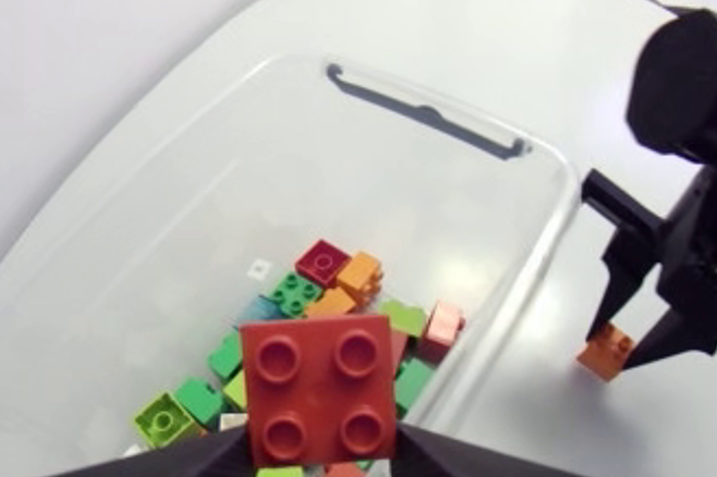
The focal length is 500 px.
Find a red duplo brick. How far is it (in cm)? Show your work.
Location: (315, 362)
Edge pixels: (247, 396), (391, 384)
Size in pixels = sqrt((391 - 247)^2 + (396 - 384)^2) = 144 px
True size: about 3.2 cm
Distance from the camera = focal length * true size / size in pixels = 500 * 3.2 / 144 = 11.1 cm
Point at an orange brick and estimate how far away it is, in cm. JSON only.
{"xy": [602, 355], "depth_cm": 30.1}
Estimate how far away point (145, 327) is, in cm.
27.6
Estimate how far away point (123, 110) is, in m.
0.540
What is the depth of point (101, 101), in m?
0.502
